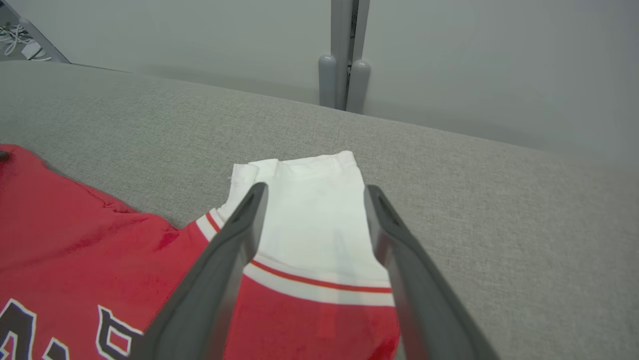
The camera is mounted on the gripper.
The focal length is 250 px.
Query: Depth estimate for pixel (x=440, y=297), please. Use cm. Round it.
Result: Somewhere near 6 cm.
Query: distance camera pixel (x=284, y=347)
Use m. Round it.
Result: That's 0.15 m.
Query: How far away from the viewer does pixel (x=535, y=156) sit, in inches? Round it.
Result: 9 in or so.
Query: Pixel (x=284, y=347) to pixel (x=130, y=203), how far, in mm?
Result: It's about 174 mm.
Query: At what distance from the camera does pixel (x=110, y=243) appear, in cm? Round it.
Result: That's 18 cm.
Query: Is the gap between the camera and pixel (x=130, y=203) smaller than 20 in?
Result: Yes
